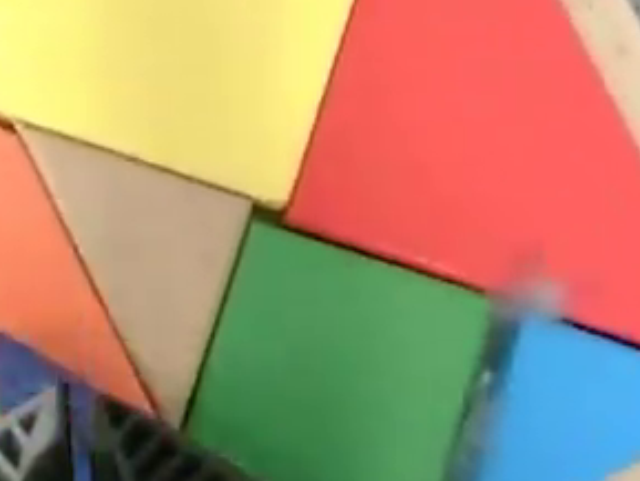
| the point at [437, 207] observed depth | 142 millimetres |
| distance the tan triangle at [147, 258] to the yellow triangle at [136, 16] | 34 millimetres |
| lens-to-red triangle at [492, 149] distance | 144 millimetres |
| the tan triangle at [147, 258] camera range | 134 millimetres |
| 3D dist the green square at [344, 373] to the light blue triangle at [592, 415] | 34 millimetres |
